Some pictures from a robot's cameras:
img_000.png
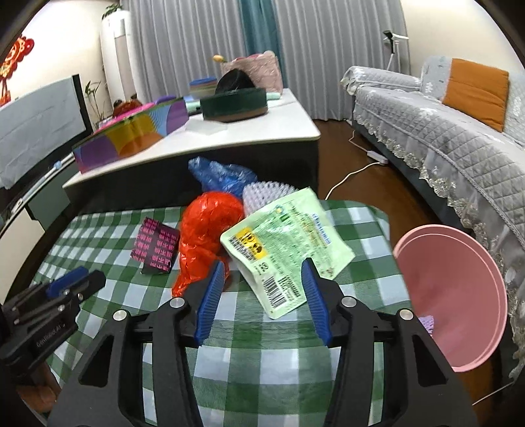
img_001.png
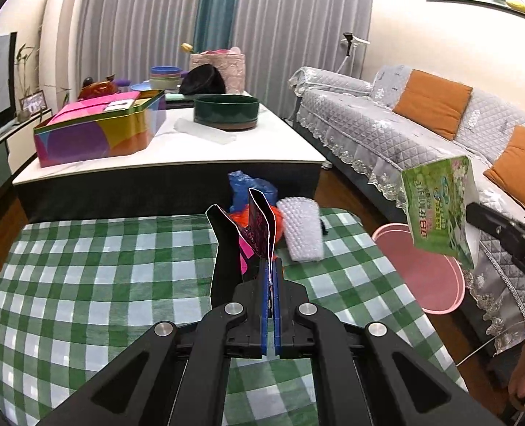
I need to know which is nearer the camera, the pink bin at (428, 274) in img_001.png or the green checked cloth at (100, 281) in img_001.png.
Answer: The green checked cloth
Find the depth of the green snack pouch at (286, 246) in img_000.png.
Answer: 18.7 centimetres
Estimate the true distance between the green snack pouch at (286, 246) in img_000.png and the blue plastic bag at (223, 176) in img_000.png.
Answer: 11.7 centimetres
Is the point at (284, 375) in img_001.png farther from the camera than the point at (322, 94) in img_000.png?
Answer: No
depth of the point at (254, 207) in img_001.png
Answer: 13.4 centimetres
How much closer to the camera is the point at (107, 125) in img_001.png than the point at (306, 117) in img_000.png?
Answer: 6.3 centimetres
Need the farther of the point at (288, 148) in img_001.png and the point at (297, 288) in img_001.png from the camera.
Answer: The point at (288, 148) in img_001.png
